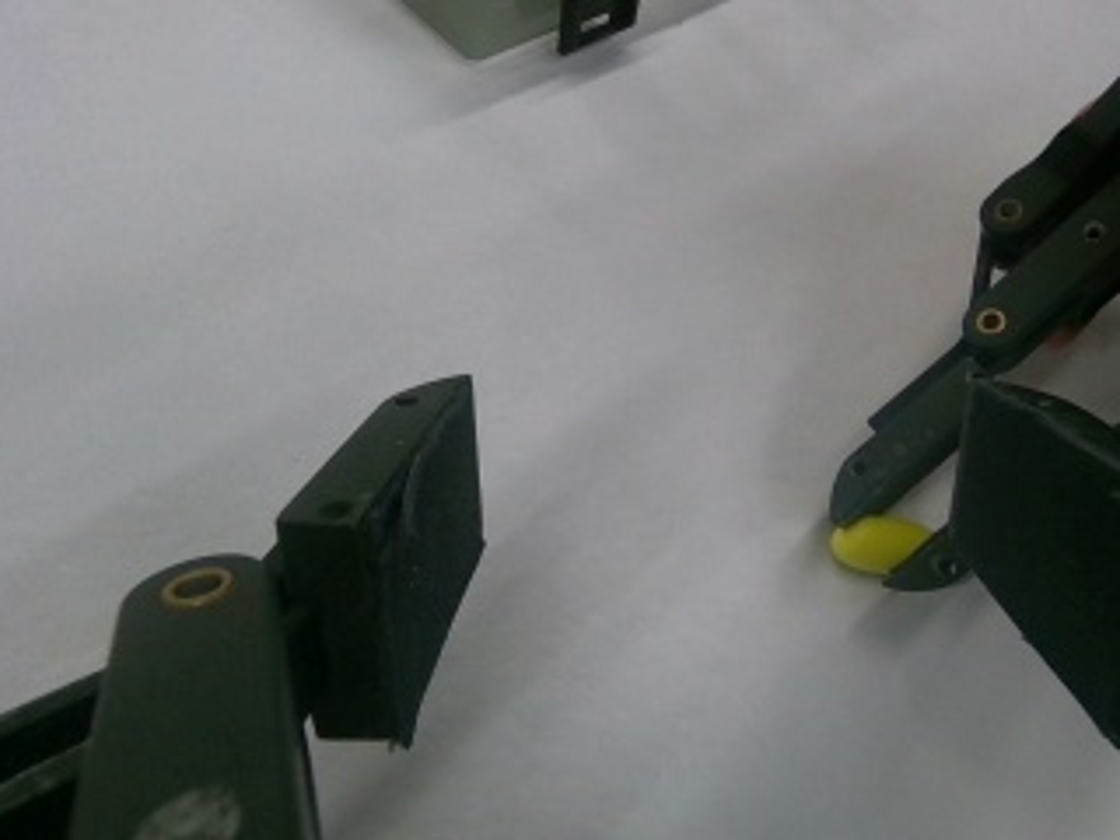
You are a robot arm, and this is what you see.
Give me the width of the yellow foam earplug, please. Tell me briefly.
Approximately 0.4 inches.
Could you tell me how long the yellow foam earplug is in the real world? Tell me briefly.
My estimate is 0.7 inches.
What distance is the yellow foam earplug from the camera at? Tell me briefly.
That's 6.0 inches.
